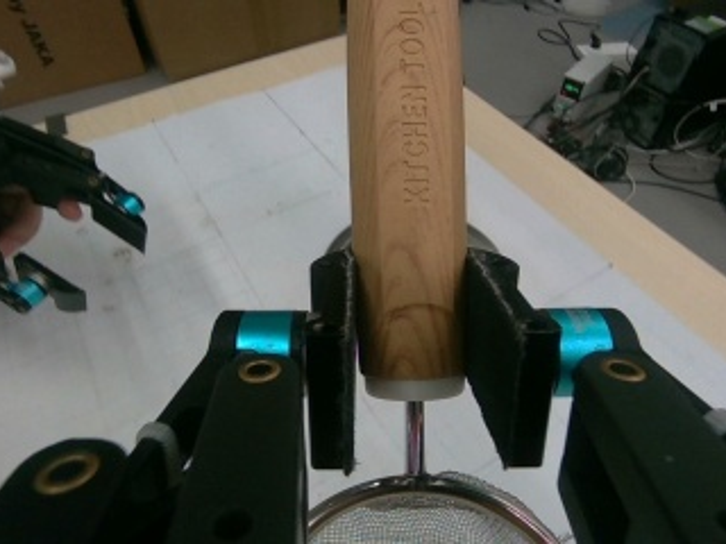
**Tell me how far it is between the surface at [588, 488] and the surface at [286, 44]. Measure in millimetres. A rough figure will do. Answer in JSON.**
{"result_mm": 2133}

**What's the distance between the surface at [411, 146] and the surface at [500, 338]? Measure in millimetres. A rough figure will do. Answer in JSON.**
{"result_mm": 42}

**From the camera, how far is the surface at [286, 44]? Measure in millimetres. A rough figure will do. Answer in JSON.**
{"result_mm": 1955}

